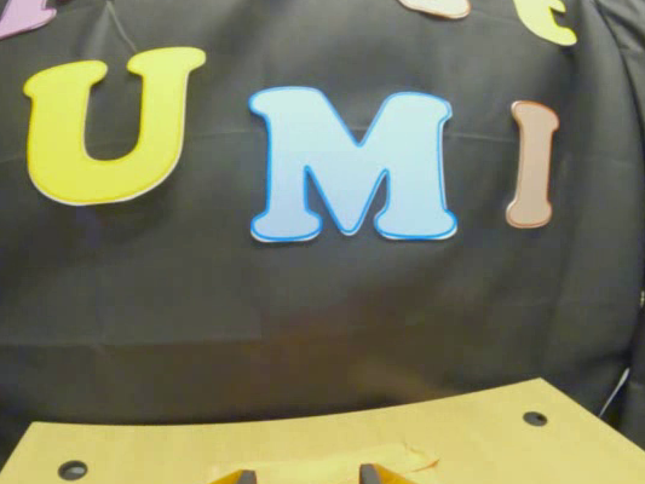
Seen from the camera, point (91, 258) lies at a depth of twenty-five inches.
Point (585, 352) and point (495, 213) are nineteen inches apart.
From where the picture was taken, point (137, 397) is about twenty-five inches away.
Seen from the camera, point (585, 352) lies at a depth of thirty-one inches.
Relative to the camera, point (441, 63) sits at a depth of twenty-nine inches.
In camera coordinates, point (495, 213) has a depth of thirty-one inches.
